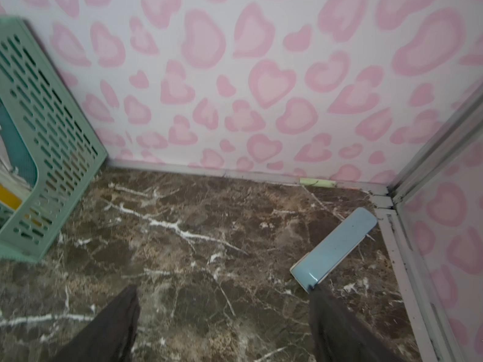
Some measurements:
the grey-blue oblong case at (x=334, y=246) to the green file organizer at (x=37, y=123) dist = 0.515 m.
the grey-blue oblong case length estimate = 0.153 m.
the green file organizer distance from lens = 0.346 m.
